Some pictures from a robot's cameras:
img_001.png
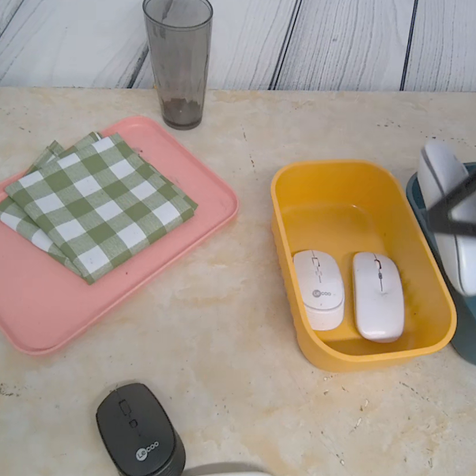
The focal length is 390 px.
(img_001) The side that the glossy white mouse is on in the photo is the right.
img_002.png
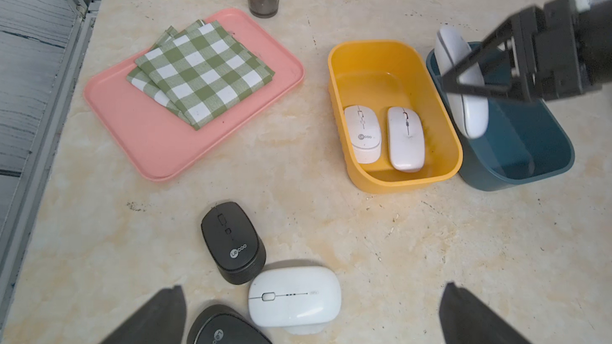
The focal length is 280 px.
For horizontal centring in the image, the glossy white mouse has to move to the left.
